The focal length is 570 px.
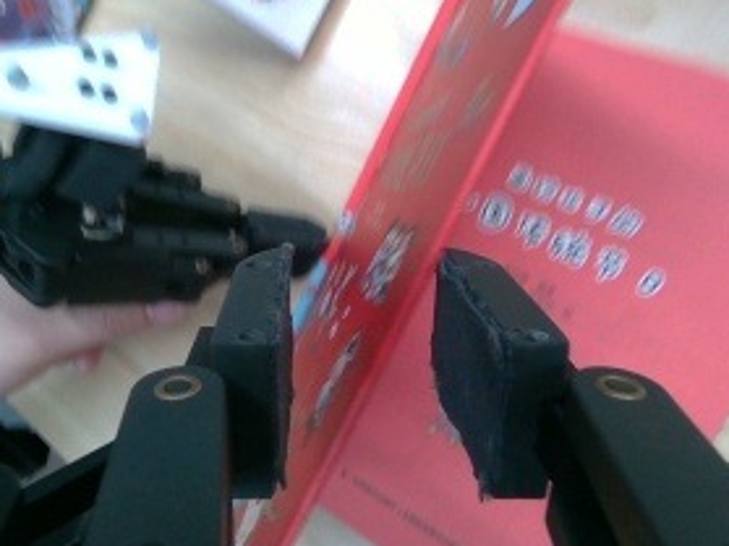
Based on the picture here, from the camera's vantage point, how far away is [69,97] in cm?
16.3

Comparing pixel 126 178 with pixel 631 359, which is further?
pixel 631 359

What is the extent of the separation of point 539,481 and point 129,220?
20.2cm

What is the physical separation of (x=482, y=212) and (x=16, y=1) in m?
0.29

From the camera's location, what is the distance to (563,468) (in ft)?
0.24

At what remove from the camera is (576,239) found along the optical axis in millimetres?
241

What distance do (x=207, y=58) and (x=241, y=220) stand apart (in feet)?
0.38

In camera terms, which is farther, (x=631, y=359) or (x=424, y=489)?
(x=424, y=489)

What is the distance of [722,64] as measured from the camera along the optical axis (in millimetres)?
235

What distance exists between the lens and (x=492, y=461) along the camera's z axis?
0.08m

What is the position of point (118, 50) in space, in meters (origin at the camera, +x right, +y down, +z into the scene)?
(-0.083, -0.075, 0.184)

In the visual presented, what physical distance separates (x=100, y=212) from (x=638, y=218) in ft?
0.69

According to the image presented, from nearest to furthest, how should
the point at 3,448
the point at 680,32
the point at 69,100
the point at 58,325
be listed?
the point at 69,100, the point at 58,325, the point at 680,32, the point at 3,448

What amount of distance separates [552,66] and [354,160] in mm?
98

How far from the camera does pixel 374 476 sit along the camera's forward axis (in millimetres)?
260

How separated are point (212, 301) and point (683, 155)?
0.742 feet

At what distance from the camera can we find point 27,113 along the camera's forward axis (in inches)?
6.15

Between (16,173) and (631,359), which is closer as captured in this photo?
(16,173)

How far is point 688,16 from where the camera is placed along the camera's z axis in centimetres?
23.9

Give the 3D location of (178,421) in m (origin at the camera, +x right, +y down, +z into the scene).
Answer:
(-0.021, 0.017, 0.062)

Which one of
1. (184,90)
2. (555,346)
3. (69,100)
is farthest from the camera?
(184,90)

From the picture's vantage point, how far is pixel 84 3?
13.07 inches

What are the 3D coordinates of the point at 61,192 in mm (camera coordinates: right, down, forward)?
(-102, -27, 183)
